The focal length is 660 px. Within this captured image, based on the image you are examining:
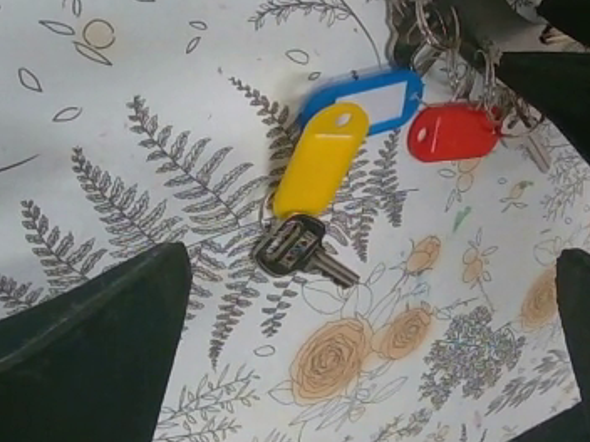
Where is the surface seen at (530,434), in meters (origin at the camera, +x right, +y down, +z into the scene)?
(0.154, 0.139, 0.421)

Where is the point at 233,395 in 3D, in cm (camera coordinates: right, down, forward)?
(-2.1, 6.3, 24.8)

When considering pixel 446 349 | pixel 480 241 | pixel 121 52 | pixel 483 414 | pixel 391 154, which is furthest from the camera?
pixel 483 414

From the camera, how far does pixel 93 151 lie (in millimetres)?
177

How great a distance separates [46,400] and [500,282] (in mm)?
261

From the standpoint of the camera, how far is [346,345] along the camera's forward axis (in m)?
0.271

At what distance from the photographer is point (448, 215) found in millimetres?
271

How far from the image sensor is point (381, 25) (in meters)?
0.208

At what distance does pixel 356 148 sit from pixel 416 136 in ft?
0.130

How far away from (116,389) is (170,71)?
0.303 ft

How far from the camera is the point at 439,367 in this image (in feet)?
1.050

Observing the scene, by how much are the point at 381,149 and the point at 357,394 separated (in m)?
0.116

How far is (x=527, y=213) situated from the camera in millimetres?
304

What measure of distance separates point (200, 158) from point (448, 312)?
15.8cm

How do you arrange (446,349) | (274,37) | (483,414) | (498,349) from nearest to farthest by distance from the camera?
1. (274,37)
2. (446,349)
3. (498,349)
4. (483,414)

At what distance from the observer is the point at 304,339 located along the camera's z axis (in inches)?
10.03

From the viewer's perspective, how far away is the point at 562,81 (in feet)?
0.689

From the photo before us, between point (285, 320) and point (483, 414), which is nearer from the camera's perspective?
point (285, 320)

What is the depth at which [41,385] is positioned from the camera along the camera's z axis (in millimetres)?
91

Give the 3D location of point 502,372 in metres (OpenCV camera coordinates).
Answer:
(0.115, 0.084, 0.359)

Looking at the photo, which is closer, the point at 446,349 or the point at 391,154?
the point at 391,154

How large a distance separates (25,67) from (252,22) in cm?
6.0

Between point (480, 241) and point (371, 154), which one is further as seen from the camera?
point (480, 241)
